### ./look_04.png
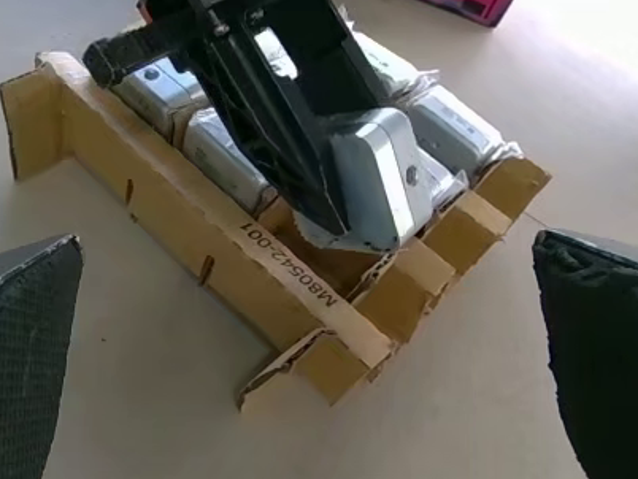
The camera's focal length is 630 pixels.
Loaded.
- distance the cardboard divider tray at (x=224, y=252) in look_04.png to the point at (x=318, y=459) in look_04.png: 8 cm
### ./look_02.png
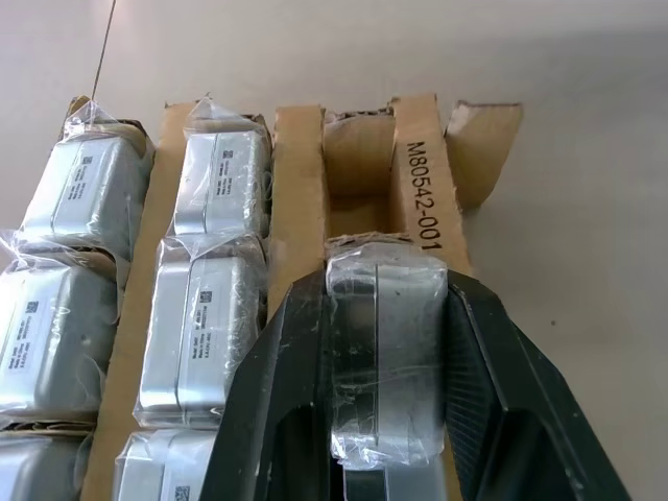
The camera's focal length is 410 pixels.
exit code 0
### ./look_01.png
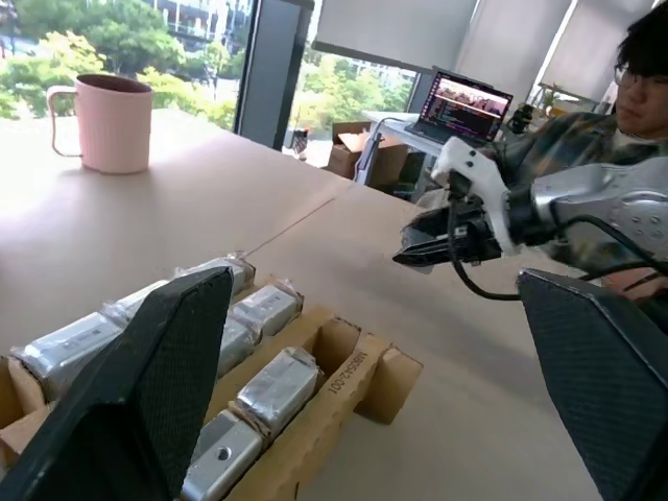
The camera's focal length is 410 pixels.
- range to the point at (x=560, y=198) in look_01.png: 33 cm
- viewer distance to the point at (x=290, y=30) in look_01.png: 118 cm
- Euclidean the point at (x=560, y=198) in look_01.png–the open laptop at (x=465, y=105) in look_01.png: 118 cm
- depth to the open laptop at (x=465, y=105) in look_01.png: 139 cm
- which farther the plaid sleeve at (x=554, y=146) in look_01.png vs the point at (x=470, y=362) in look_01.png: the plaid sleeve at (x=554, y=146) in look_01.png
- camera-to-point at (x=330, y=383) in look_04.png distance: 23 cm
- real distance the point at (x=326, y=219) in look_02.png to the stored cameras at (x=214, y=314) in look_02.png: 5 cm
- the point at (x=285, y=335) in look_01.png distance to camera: 26 cm
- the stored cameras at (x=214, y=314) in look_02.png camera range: 11 cm
